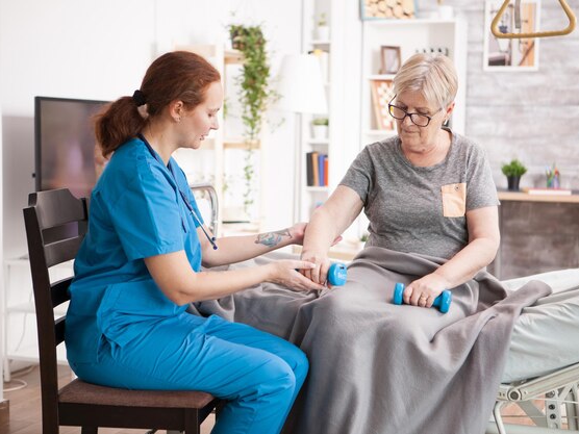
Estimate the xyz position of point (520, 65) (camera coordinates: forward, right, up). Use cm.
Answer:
(568, 158, 104)

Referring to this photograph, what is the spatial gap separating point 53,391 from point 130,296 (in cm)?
26

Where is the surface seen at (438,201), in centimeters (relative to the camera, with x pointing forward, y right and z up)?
(224, 40, 4)

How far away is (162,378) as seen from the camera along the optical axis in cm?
177

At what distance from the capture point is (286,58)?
5.11m

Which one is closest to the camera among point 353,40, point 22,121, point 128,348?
point 128,348

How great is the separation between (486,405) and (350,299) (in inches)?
15.5

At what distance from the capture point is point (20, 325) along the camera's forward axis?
3.79 metres

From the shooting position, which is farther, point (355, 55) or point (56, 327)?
point (355, 55)

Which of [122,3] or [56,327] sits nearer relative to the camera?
[56,327]

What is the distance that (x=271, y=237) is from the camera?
7.59 feet

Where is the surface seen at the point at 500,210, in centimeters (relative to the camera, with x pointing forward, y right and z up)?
(575, 147, 4)

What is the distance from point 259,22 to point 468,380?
418 cm

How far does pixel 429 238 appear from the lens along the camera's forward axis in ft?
7.43

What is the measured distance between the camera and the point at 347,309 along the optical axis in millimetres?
1926

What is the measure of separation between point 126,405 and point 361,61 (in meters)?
4.54

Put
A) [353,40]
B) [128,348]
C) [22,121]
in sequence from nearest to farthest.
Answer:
[128,348] → [22,121] → [353,40]

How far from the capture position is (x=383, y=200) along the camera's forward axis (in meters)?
2.29

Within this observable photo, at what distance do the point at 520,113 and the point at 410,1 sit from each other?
42.8 inches

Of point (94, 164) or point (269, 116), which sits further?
point (269, 116)

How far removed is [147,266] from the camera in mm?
1795

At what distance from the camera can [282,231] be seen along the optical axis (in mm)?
2344

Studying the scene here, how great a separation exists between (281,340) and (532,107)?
4.22 metres
